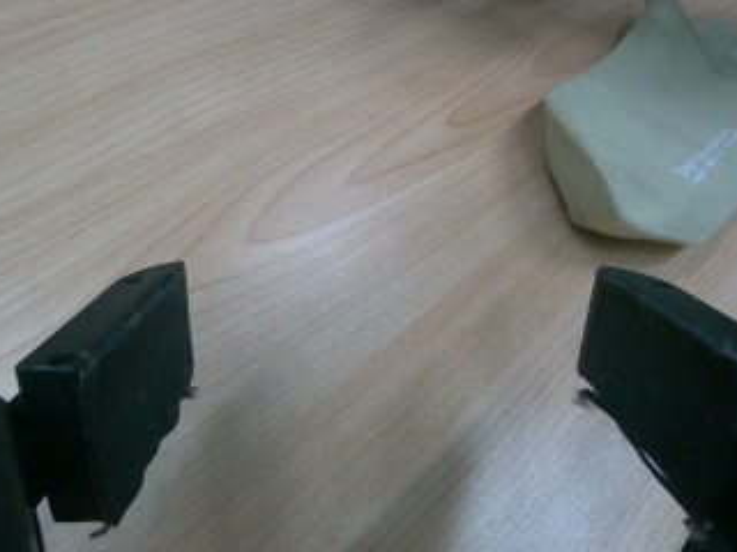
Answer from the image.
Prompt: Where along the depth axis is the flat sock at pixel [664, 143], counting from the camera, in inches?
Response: about 7.9 inches

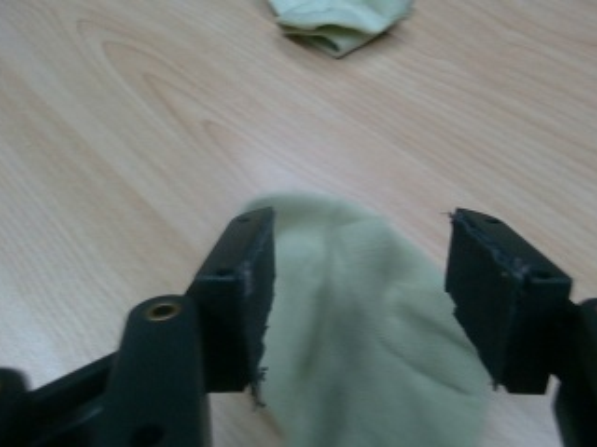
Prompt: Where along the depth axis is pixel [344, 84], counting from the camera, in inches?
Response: about 8.5 inches

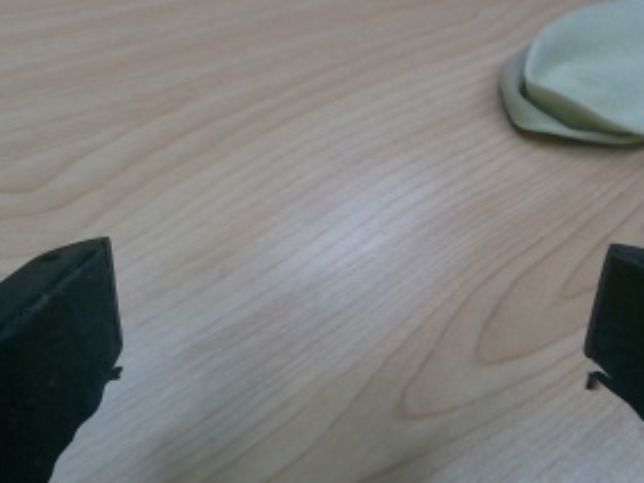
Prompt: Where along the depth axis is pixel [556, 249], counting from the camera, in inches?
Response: about 6.5 inches

